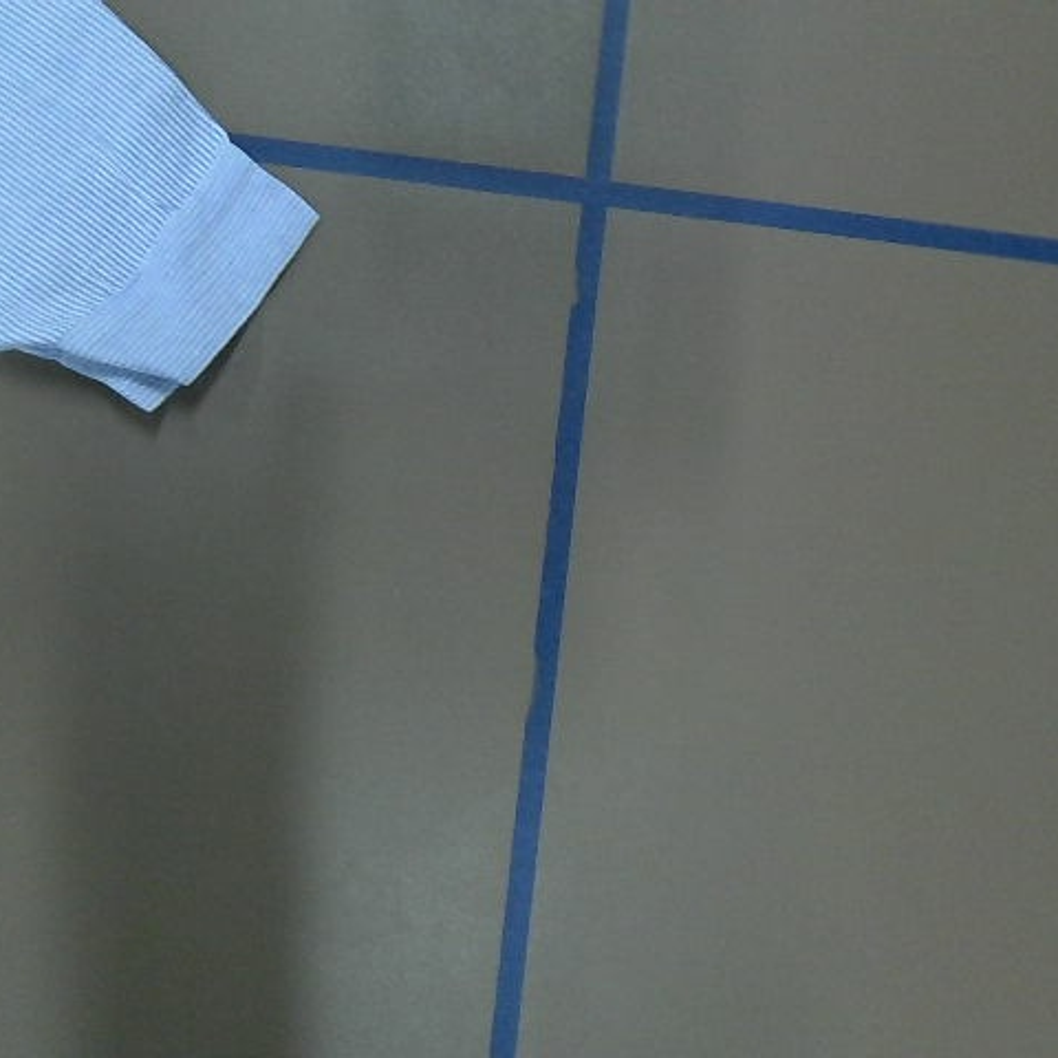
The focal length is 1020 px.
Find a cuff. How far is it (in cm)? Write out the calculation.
Location: (230, 241)
Endpoints: (110, 378), (279, 183)
Size in the image = sqrt((279 - 110)^2 + (378 - 183)^2) = 258 px
Physical size ≈ 9.8 cm
Depth = focal length * physical size / size in the image = 1020 * 9.8 / 258 = 38.7 cm
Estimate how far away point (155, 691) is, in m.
0.385
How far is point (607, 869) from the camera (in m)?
0.392
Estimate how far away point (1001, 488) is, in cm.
40.3
